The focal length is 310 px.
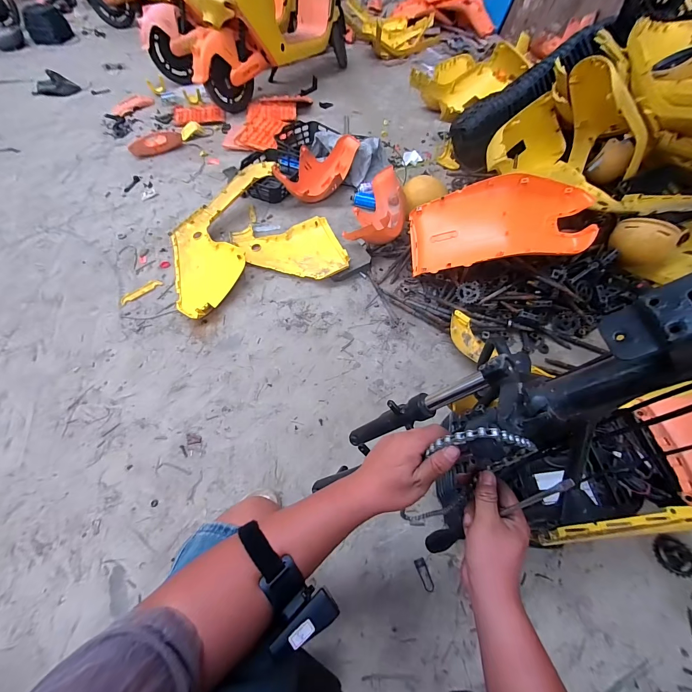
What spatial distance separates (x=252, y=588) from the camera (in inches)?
11.74

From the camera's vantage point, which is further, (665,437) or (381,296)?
(381,296)

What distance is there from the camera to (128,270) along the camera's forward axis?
1.366 metres

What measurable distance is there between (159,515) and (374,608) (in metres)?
0.604

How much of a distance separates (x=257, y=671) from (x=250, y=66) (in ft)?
9.528

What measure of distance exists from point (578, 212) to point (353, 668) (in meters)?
1.593

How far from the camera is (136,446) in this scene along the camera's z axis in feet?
3.095

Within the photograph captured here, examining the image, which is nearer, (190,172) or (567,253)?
(567,253)

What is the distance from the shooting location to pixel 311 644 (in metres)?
0.700

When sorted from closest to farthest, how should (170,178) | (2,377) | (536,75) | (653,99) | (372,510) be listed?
(372,510), (2,377), (653,99), (536,75), (170,178)

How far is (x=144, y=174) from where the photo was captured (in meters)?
1.813

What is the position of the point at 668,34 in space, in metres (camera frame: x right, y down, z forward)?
(1.370, -1.321, 1.320)

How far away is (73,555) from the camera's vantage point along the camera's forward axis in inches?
31.27

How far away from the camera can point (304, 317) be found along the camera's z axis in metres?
1.215

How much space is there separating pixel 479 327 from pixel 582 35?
1666 millimetres

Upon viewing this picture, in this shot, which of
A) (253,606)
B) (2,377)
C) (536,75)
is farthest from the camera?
(536,75)

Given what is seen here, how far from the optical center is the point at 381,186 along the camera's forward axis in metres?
1.508

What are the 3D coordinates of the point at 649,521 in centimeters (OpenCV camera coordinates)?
(54.6, 31.5, 56.0)

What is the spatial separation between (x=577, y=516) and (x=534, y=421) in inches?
6.11

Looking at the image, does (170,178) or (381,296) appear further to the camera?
(170,178)

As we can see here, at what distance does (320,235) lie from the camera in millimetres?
1388

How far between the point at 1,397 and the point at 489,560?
1.484m

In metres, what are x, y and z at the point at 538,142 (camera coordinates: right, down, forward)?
(0.954, -1.008, 1.543)
